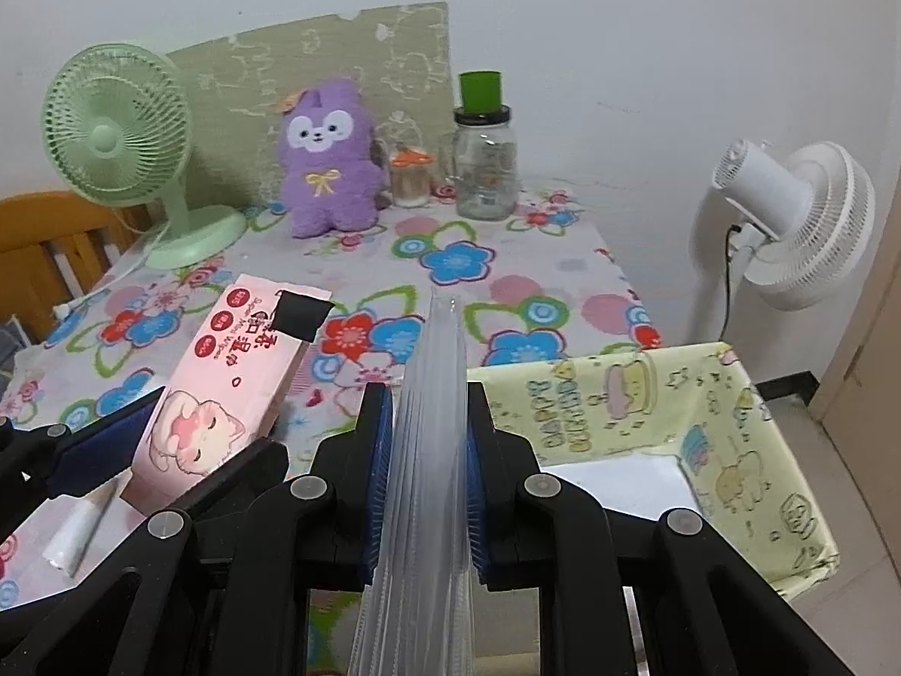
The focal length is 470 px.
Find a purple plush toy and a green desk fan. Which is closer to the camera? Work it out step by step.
Purple plush toy: at (331, 177), depth: about 57.8 cm
Green desk fan: at (117, 112), depth: about 42.5 cm
Compare the depths: 42.5 < 57.8
Closer to the camera: green desk fan
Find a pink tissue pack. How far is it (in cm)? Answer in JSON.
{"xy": [221, 398], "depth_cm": 13.1}
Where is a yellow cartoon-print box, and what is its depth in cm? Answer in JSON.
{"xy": [686, 402], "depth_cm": 24.3}
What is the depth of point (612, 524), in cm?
7.1
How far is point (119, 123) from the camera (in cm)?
43.1
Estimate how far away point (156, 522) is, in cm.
6.3
